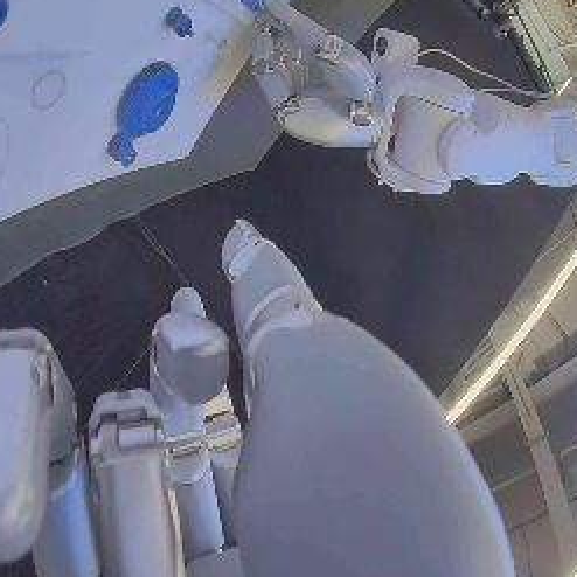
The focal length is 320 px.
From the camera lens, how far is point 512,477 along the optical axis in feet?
7.064

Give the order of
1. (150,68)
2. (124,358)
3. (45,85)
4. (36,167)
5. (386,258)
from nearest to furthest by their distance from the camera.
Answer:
1. (45,85)
2. (36,167)
3. (150,68)
4. (124,358)
5. (386,258)

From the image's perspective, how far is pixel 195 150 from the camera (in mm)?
443

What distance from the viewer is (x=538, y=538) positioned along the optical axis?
182.4 centimetres

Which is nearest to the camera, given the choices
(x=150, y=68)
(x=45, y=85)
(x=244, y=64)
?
(x=45, y=85)

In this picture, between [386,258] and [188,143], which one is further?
[386,258]

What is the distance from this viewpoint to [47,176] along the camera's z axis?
0.200m

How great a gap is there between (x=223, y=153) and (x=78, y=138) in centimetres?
36.6

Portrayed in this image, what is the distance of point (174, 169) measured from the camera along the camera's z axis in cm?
42.5

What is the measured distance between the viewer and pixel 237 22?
27.2 cm

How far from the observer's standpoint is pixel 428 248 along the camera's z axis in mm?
1192

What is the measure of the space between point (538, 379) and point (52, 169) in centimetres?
361.5

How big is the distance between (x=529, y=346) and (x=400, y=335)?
228.9cm

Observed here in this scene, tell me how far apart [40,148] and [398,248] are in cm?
116.6

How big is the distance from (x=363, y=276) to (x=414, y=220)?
27.2cm

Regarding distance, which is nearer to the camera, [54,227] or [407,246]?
[54,227]

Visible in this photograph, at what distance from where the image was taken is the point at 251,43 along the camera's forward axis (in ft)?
1.078

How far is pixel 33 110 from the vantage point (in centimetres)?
14.9

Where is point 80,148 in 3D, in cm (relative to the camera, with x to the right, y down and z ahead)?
(-16.6, -9.8, 21.7)

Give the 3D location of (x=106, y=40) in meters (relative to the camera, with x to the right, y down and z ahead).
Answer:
(-0.115, -0.134, 0.166)

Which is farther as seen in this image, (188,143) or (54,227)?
(188,143)

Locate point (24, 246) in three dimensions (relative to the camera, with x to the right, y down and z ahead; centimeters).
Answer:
(-23.6, -4.1, 22.6)

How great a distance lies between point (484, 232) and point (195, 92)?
128.8 centimetres
